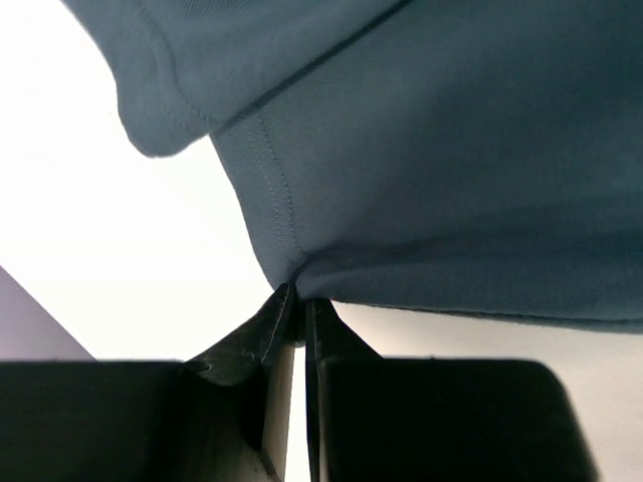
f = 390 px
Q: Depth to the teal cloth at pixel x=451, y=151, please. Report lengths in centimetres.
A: 10.9cm
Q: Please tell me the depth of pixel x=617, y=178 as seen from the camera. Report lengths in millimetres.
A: 98mm
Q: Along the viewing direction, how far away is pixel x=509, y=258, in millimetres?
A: 120mm
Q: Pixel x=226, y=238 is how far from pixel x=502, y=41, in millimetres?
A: 121mm
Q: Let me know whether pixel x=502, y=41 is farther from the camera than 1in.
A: yes
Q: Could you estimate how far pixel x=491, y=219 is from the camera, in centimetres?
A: 11.7cm
